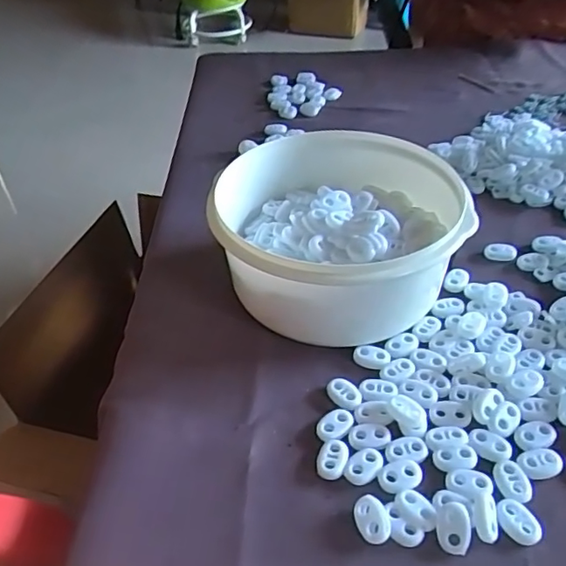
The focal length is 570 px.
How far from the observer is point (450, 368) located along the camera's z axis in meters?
0.339

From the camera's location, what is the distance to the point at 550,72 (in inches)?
25.86

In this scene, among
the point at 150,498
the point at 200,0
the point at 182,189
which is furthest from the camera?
the point at 200,0

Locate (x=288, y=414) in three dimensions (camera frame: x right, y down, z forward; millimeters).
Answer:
(3, 75, 326)

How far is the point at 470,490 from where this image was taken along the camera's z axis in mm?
280

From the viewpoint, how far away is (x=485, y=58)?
2.295 ft

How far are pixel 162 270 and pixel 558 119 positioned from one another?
423 millimetres

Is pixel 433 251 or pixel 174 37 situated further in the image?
pixel 174 37

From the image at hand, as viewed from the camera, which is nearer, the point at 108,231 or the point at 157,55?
the point at 108,231

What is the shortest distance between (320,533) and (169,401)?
11.6 cm

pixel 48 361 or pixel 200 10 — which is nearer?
pixel 48 361

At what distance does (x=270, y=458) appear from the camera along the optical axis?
0.999 ft

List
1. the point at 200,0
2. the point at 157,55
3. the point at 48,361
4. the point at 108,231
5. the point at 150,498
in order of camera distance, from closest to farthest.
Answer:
the point at 150,498
the point at 48,361
the point at 108,231
the point at 200,0
the point at 157,55

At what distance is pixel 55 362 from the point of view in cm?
74.1

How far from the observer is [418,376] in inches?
13.18

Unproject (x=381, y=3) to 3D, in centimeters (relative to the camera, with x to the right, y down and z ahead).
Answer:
(34.1, -97.1, 197.0)

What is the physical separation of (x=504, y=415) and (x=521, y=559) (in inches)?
2.91

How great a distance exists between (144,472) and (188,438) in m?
0.029

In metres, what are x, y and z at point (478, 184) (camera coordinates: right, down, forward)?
(0.167, -0.084, 0.487)

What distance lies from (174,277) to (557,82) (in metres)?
0.490

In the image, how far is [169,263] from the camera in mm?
426

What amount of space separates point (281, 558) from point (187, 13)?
7.345ft

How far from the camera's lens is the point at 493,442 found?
299mm
